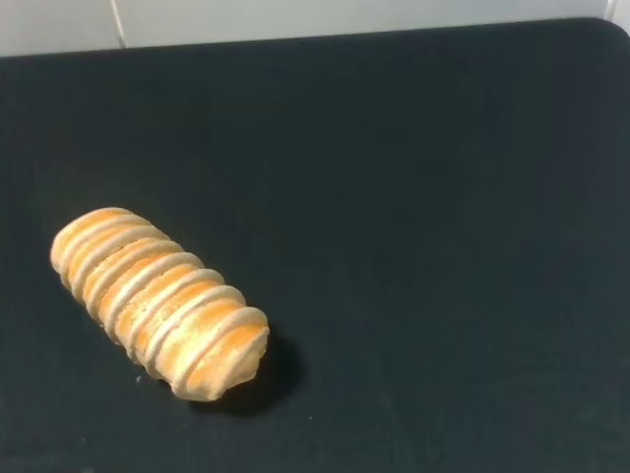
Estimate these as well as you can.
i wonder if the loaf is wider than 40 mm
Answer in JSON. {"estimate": true}
